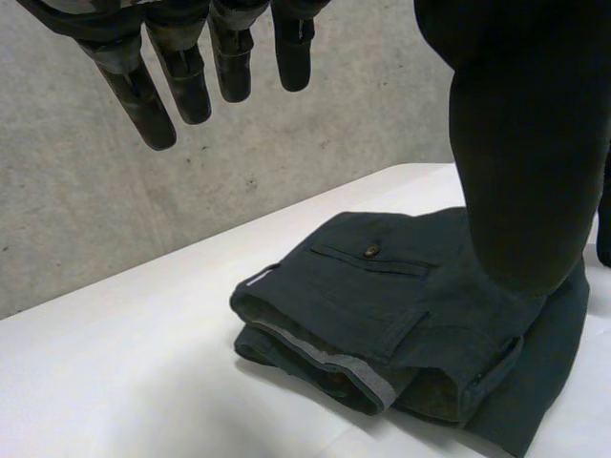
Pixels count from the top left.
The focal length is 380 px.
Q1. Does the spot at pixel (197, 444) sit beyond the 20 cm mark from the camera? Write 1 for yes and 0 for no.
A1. 1

